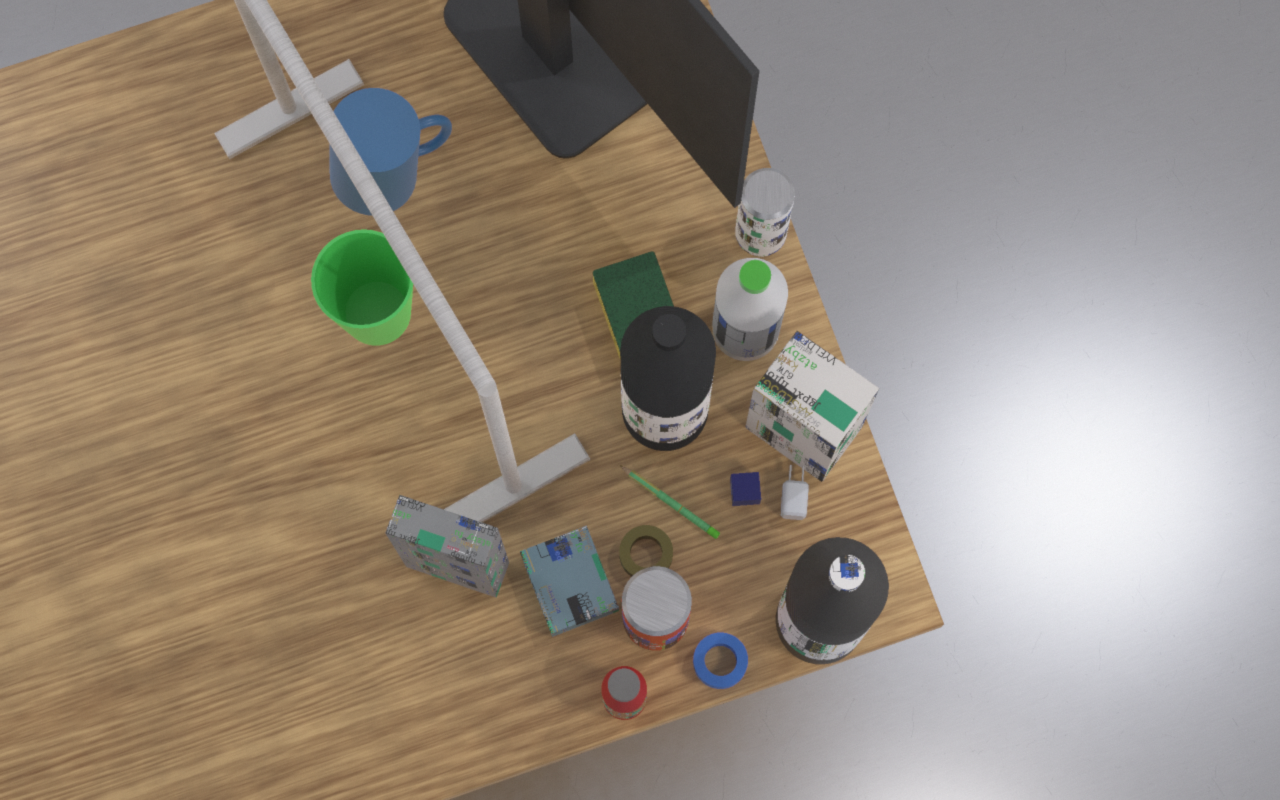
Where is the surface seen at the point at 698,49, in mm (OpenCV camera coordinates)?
(50, -300, 1983)

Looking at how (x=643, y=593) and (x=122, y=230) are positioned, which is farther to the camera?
(x=122, y=230)

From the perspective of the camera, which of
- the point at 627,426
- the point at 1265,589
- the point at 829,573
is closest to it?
the point at 829,573

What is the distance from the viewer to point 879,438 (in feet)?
10.27

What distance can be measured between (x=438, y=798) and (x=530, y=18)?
782mm

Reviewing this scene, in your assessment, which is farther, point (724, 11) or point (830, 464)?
point (724, 11)

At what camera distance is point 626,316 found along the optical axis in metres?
2.33

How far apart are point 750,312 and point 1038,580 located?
1029 mm

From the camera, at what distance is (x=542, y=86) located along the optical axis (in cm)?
241.2

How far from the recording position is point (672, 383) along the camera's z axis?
82.36 inches

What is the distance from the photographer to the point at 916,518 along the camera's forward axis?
122.30 inches

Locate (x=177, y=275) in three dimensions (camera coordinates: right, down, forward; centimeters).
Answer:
(-47.5, -12.8, 237.5)

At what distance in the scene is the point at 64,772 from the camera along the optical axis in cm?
226.1

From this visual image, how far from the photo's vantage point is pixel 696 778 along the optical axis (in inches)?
119.22

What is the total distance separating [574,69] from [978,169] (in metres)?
0.97

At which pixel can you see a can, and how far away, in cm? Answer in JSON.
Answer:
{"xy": [764, 212], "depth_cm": 225.1}

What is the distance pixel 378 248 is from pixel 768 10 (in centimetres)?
136.0

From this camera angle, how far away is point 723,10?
128.77 inches
